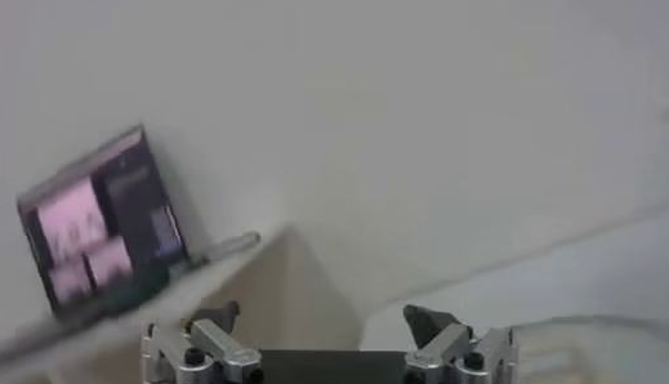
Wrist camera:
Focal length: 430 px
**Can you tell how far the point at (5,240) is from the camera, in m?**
0.852

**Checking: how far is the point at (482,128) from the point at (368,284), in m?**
0.304

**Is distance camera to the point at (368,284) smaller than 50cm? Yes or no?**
No.

